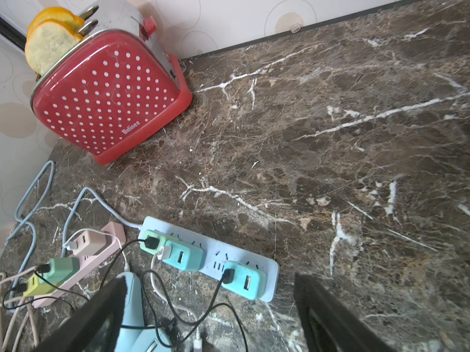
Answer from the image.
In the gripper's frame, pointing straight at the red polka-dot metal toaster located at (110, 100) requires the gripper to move up.
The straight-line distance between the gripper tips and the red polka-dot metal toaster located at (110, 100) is 37.2 centimetres.
